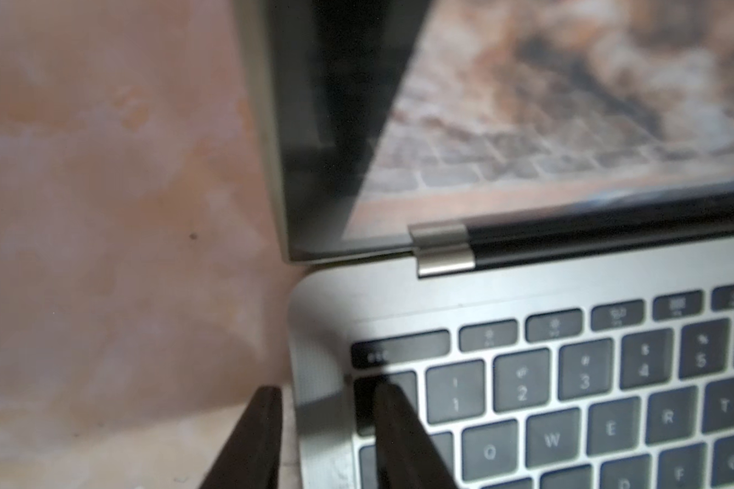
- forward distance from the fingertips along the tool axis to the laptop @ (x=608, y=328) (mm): 10
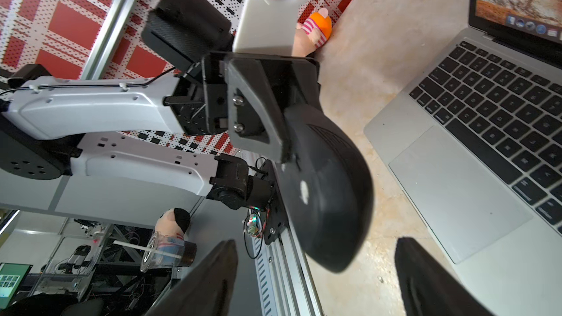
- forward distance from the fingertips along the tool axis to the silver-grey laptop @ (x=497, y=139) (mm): 153
